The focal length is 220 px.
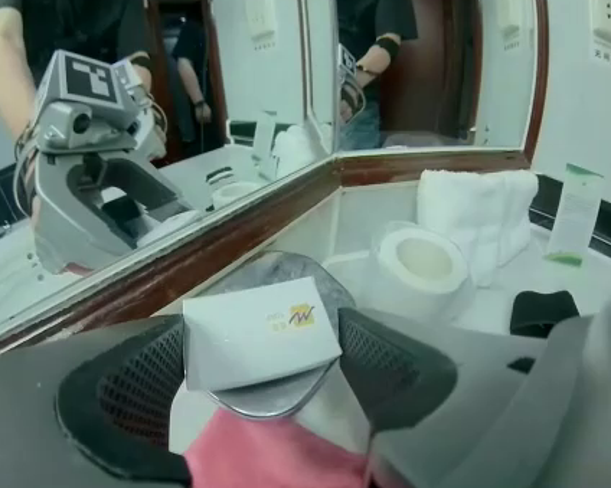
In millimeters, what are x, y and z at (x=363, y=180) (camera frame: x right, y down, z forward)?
(63, -65, 223)

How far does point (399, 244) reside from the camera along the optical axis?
0.160m

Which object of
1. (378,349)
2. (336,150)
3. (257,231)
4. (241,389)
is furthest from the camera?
(336,150)

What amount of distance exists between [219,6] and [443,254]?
862 mm

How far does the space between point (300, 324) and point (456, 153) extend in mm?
281

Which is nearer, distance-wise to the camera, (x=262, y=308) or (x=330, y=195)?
(x=262, y=308)

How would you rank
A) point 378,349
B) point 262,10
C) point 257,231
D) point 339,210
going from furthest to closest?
1. point 262,10
2. point 339,210
3. point 257,231
4. point 378,349

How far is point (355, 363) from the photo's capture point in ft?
0.299

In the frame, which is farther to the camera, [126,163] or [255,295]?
[126,163]

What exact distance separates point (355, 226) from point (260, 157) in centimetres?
42.8

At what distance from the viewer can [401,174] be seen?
0.227 meters

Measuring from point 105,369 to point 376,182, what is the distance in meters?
0.247

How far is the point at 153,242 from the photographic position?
3.90 inches

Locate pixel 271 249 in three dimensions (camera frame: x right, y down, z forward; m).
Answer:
(-0.026, 0.005, 0.166)

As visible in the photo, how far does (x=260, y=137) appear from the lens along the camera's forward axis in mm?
559

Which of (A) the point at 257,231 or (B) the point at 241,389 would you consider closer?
(B) the point at 241,389

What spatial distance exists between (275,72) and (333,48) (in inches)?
17.49

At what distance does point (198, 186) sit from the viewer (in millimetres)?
449

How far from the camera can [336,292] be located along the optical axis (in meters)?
0.148

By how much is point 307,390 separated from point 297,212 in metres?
0.125

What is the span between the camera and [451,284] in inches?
5.21

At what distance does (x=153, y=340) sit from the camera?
6.2cm

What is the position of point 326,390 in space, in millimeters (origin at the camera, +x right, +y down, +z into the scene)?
(21, 122, 172)
